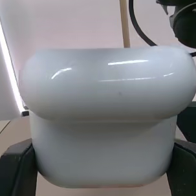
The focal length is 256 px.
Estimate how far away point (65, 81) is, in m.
0.070
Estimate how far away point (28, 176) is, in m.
0.084
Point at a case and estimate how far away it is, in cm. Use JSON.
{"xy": [108, 116], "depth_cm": 7.4}
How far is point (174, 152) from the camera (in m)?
0.089
